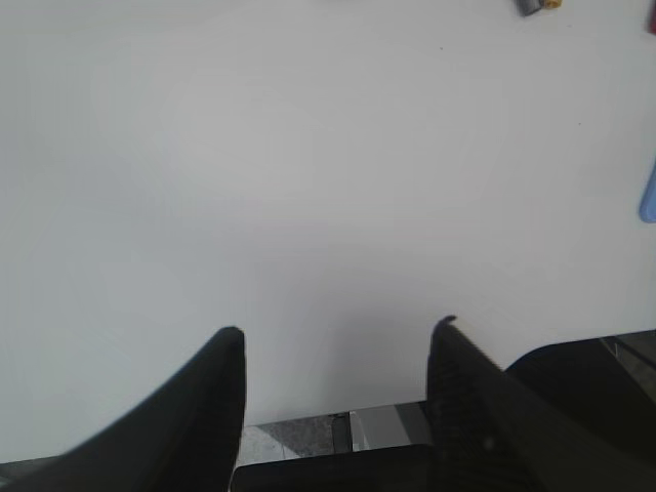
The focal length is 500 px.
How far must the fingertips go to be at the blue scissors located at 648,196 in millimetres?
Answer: approximately 294mm
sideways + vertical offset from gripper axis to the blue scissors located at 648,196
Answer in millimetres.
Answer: 202mm right and 24mm down
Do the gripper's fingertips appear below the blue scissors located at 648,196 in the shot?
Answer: yes
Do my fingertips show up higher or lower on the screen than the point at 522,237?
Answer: lower
